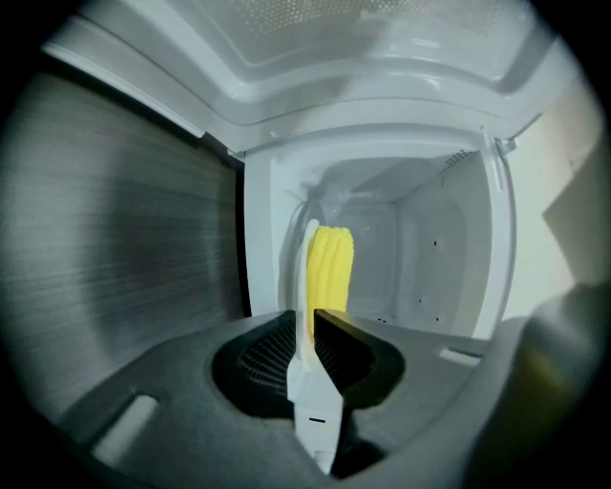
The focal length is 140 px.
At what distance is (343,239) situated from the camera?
141mm

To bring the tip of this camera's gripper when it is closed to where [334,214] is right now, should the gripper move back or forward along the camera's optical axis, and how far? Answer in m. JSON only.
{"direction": "forward", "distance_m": 0.240}

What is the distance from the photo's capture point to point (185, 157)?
0.242ft

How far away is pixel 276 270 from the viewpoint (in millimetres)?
123

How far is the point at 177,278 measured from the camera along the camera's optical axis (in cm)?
7.3

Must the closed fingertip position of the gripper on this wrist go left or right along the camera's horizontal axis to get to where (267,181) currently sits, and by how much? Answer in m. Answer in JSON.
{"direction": "left", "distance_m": 0.040}

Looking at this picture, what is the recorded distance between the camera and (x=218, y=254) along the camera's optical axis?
0.107 metres

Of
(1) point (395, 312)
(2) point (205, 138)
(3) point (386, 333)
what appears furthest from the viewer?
(1) point (395, 312)

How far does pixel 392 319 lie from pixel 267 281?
1.150 feet

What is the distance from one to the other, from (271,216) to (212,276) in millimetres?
68

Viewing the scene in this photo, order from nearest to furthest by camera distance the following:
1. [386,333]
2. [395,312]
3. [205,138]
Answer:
[386,333], [205,138], [395,312]

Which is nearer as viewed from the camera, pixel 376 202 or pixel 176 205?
pixel 176 205

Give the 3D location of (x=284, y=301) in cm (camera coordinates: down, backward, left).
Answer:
(5.7, -13.3, 2.0)

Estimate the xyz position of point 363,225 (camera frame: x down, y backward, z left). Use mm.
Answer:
(-43, -341, -142)

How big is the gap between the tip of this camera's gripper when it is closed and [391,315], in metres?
0.327

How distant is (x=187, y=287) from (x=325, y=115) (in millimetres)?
144

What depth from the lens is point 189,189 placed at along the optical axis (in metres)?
0.081

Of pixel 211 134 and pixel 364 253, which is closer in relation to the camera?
pixel 211 134

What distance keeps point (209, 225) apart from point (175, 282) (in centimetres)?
4.8

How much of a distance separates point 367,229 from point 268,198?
0.948ft

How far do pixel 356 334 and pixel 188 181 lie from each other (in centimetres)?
14.1

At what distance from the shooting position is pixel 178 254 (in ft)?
0.246

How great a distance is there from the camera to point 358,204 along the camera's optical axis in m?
0.335

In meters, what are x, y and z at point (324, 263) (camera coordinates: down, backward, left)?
(0.019, -0.133, -0.017)

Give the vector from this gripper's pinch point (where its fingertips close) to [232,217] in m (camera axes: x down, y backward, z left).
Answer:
(-0.077, -0.012, 0.075)

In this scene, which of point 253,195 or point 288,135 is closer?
point 288,135

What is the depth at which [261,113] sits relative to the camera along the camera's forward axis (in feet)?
0.222
